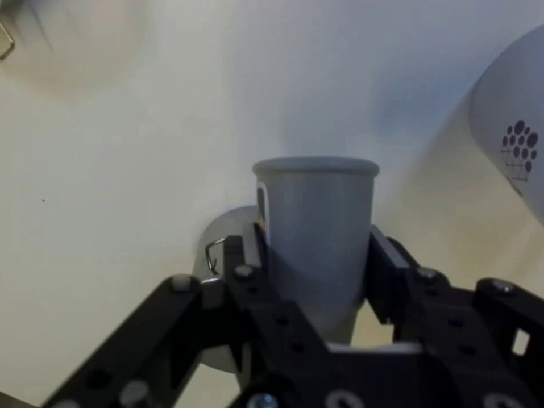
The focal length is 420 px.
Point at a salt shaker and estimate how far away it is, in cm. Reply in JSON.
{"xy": [318, 205], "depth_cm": 14.0}
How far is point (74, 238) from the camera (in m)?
0.31
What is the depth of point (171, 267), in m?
0.32
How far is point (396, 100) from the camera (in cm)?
22.1
